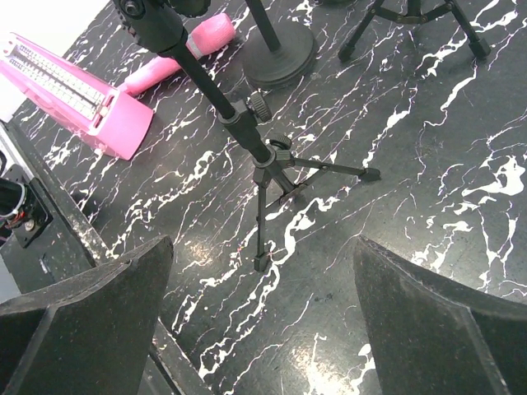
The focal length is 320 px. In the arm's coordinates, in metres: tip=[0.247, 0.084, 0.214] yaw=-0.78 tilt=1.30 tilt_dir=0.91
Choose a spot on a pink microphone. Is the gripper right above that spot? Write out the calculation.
Pink microphone: at (212, 33)
Where the gripper would land: (337, 296)
Error right in the picture ≈ -0.148 m
Error up in the picture ≈ 0.385 m
Picture right, in the arm's axes = (cos(yaw), sin(yaw)) = (cos(-0.78), sin(-0.78)) = (0.711, -0.703)
Picture up, in the arm's axes = (-sin(yaw), cos(yaw)) = (0.703, 0.711)
Move = error right × picture right + error up × picture up = -0.148 × (0.711, -0.703) + 0.385 × (0.703, 0.711) = (0.165, 0.378) m
Goal = tip + move = (0.247, 0.084) + (0.165, 0.378) = (0.412, 0.462) m
Distance to move = √(0.165² + 0.378²) = 0.412 m
Lined up (within 0.02 m)? 0.412 ≥ 0.02, so no
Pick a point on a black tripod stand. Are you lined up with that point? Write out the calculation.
Black tripod stand: at (414, 16)
Where the gripper would land: (337, 296)
Error right in the picture ≈ 0.120 m
Error up in the picture ≈ 0.301 m
Picture right, in the arm's axes = (cos(yaw), sin(yaw)) = (cos(-0.78), sin(-0.78)) = (0.711, -0.703)
Picture up, in the arm's axes = (-sin(yaw), cos(yaw)) = (0.703, 0.711)
Move = error right × picture right + error up × picture up = 0.120 × (0.711, -0.703) + 0.301 × (0.703, 0.711) = (0.297, 0.130) m
Goal = tip + move = (0.247, 0.084) + (0.297, 0.130) = (0.544, 0.214) m
Distance to move = √(0.297² + 0.130²) = 0.324 m
Lined up (within 0.02 m)? 0.324 ≥ 0.02, so no
